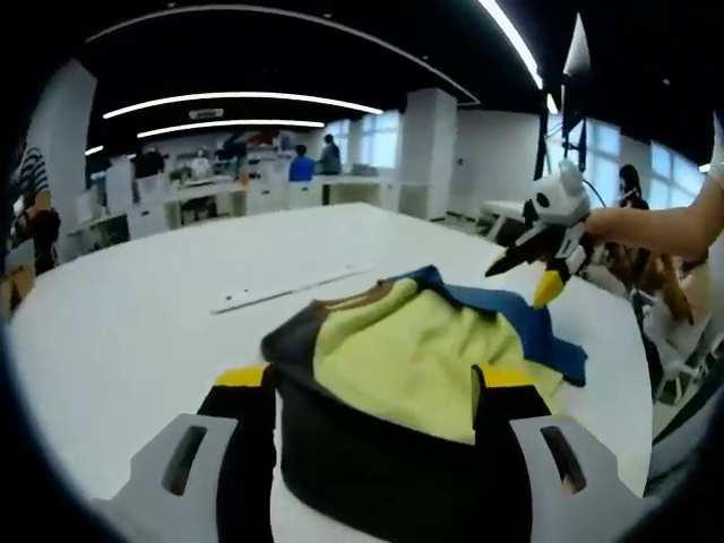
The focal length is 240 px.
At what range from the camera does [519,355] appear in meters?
0.23

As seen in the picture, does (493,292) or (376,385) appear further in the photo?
(493,292)

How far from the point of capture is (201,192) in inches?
69.43

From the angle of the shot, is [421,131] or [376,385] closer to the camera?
[376,385]

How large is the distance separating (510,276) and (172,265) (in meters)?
0.76

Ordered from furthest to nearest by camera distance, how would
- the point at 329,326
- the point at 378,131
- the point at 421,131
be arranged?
the point at 378,131 → the point at 421,131 → the point at 329,326

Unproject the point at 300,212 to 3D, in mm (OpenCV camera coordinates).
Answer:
(-277, -211, 879)

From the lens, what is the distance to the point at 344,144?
540.3 cm

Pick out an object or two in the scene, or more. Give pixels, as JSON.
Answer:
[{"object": "white table", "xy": [136, 306]}]

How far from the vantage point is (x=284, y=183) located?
2108mm

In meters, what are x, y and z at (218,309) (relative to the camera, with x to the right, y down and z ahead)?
(-0.222, 0.062, 0.293)

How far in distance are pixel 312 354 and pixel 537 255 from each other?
0.31 metres

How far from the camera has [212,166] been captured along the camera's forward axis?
4.02m

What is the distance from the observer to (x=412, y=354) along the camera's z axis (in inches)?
9.95

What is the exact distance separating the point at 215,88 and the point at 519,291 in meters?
4.86

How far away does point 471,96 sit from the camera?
3.27m

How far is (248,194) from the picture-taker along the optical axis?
6.304 feet

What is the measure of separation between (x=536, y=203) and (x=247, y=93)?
15.726 feet
